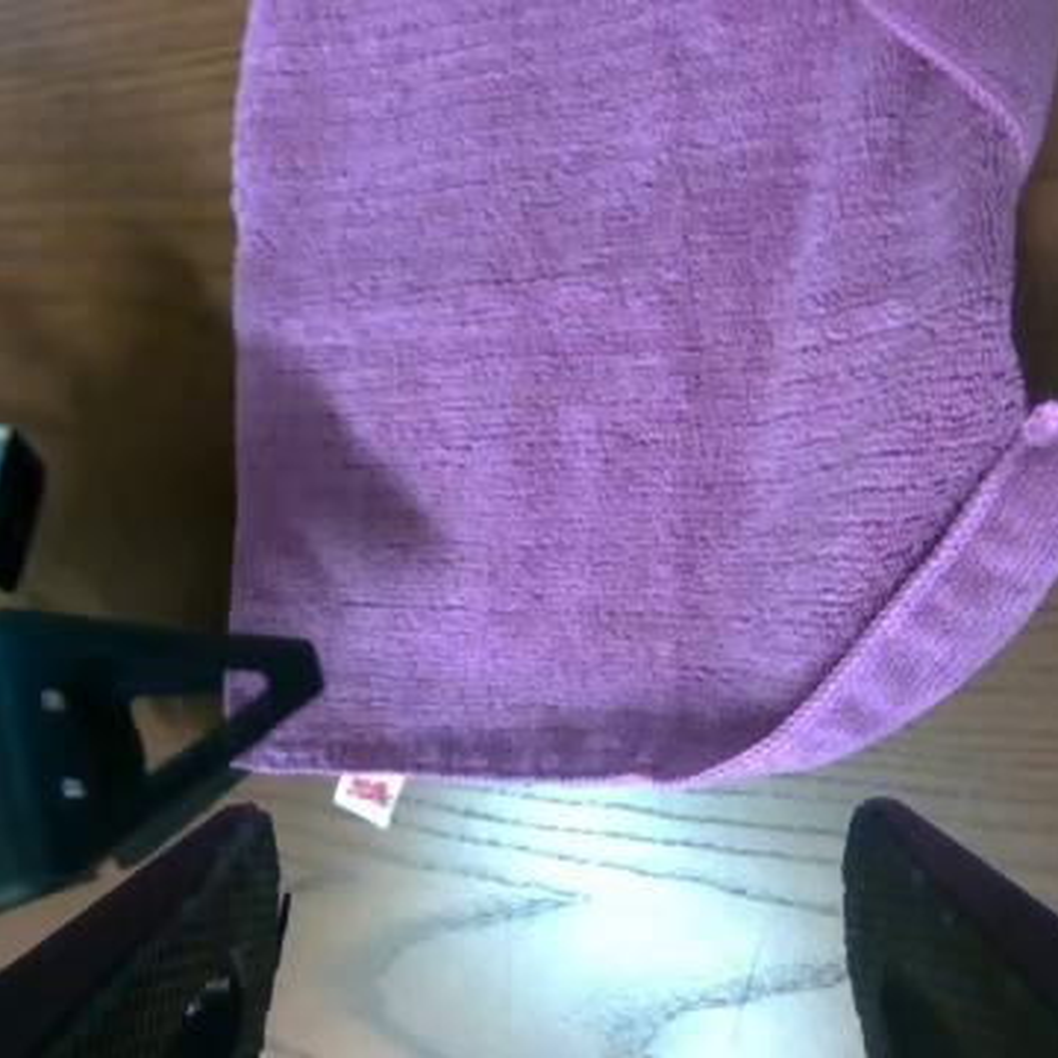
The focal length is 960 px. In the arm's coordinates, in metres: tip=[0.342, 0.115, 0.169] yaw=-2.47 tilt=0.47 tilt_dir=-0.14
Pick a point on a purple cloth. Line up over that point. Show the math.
Purple cloth: at (665, 498)
Going straight down, the gripper lands at: (760, 601)
Gap right in the image ≈ -0.029 m
Gap up in the image ≈ 0.025 m
Image right, in the arm's axes = (cos(yaw), sin(yaw)) = (cos(-2.47), sin(-2.47)) = (-0.783, -0.622)
Image up, in the arm's axes = (-sin(yaw), cos(yaw)) = (0.622, -0.783)
Move = gap right * image right + gap up * image up = -0.029 * (-0.783, -0.622) + 0.025 * (0.622, -0.783) = (0.038, -0.002) m
Goal = tip + move = (0.342, 0.115) + (0.038, -0.002) = (0.380, 0.113) m
Distance to move = sqrt(0.038^2 + (-0.002)^2) = 0.038 m
Lined up to begin with (within 0.02 m)? 0.038 >= 0.02, so no
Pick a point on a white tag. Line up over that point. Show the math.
White tag: at (365, 792)
Going straight down, the gripper lands at: (760, 601)
Gap right in the image ≈ -0.127 m
Gap up in the image ≈ -0.074 m
Image right, in the arm's axes = (cos(yaw), sin(yaw)) = (cos(-2.47), sin(-2.47)) = (-0.783, -0.622)
Image up, in the arm's axes = (-sin(yaw), cos(yaw)) = (0.622, -0.783)
Move = gap right * image right + gap up * image up = -0.127 * (-0.783, -0.622) + (-0.074) * (0.622, -0.783) = (0.053, 0.137) m
Goal = tip + move = (0.342, 0.115) + (0.053, 0.137) = (0.395, 0.252) m
Distance to move = sqrt(0.053^2 + 0.137^2) = 0.147 m
Lined up to begin with (within 0.02 m)? 0.147 >= 0.02, so no
